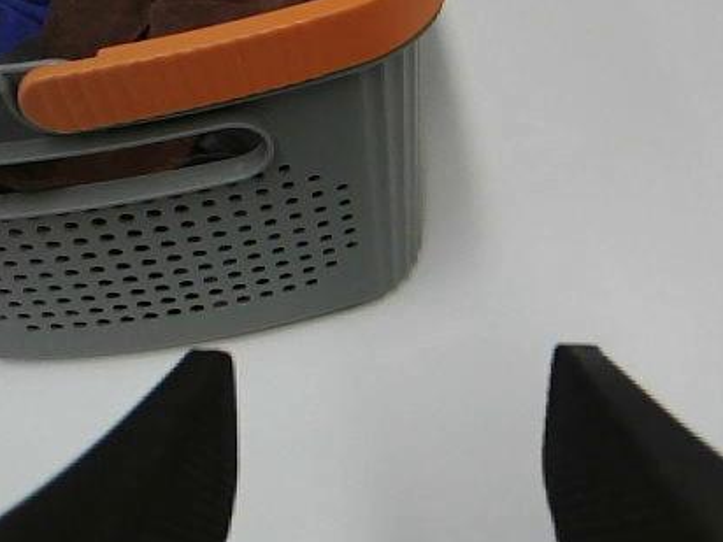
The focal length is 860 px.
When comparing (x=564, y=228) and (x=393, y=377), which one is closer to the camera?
(x=393, y=377)

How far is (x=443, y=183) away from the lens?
0.47 metres

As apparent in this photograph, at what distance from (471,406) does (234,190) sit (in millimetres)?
149

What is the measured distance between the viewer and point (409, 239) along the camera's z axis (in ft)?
1.32

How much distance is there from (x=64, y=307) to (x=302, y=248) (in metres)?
0.10

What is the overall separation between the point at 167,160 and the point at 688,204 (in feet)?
0.89

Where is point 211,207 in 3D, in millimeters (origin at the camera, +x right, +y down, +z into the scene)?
(-57, -24, 327)

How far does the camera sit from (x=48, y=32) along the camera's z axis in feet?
1.32

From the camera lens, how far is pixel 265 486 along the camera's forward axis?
0.38 metres

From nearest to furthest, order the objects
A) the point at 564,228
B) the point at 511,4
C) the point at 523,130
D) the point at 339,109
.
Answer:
the point at 339,109 → the point at 564,228 → the point at 523,130 → the point at 511,4

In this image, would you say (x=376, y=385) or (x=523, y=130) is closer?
(x=376, y=385)

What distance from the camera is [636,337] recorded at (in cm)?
40.4

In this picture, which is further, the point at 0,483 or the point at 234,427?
the point at 0,483

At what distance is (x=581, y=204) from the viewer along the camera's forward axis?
17.71 inches

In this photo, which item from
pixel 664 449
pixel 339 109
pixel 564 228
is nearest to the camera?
pixel 664 449

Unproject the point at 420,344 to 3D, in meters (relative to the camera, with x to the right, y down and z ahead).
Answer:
(0.028, 0.034, 0.411)

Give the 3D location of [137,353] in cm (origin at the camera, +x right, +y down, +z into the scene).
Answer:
(-10.6, 3.8, 42.1)

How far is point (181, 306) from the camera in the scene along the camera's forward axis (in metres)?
0.38

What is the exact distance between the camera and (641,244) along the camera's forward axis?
0.43 meters

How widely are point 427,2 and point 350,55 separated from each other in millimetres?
33

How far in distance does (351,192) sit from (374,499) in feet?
0.42

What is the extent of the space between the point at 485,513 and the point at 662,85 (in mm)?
273

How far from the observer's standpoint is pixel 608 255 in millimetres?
430
